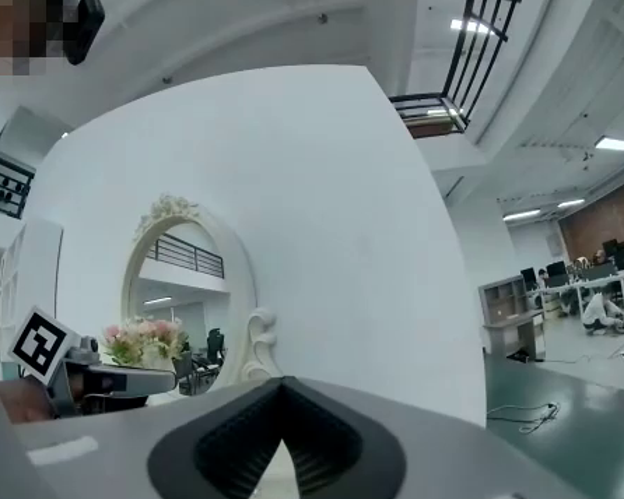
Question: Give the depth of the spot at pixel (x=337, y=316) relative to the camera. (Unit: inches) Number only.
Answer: 19.1

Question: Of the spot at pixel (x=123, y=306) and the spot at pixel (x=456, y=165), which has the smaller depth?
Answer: spot at pixel (x=123, y=306)

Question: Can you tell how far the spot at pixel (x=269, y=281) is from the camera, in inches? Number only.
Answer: 20.7

